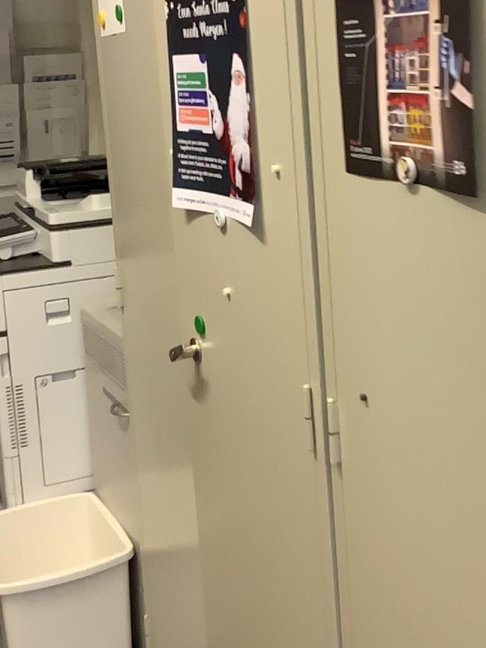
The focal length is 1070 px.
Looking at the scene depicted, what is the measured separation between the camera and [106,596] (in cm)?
254

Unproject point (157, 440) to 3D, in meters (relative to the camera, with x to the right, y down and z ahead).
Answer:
(-0.16, 0.22, 2.10)

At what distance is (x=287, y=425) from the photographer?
153 cm

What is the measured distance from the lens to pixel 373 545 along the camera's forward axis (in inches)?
52.9

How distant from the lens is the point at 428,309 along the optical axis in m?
1.12

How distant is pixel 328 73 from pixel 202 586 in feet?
3.65

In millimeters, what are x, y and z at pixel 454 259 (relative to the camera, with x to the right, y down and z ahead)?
(211, -64, 1060)

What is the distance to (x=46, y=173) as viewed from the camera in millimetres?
2883

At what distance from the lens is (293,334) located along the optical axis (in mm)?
1457

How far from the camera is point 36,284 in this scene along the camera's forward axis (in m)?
2.75

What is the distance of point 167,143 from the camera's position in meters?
1.76

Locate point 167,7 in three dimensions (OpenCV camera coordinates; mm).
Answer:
(-122, -501, 1663)

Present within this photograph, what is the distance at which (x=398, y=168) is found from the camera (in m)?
1.11
